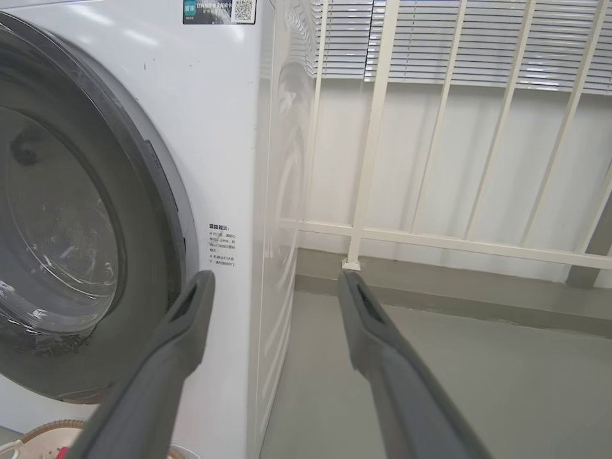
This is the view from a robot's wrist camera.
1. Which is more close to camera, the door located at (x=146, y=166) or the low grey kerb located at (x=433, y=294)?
door
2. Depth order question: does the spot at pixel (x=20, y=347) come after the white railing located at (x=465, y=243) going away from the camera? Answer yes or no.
No
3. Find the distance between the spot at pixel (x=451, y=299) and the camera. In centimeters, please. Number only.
115.1
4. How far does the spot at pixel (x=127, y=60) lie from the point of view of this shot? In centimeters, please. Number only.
27.5
